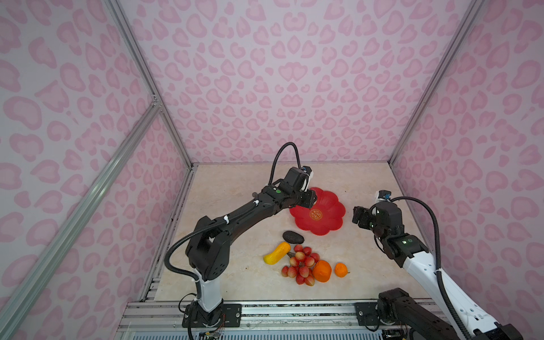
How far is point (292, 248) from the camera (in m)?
0.90
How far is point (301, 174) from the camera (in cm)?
67.4
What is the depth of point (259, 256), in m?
0.89
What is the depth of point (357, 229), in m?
0.97
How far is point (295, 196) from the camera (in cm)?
70.9
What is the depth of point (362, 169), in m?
1.21
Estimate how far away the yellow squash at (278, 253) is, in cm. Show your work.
Real size ≈ 12.4 cm
Opposite edges: (265, 262), (290, 244)
Apparent size = √((290 - 265)² + (262 - 244)²) = 31 px
Focal length ≈ 210 px
Distance = focal length × real size / apparent size = 210 × 12.4 / 31 = 84.0 cm
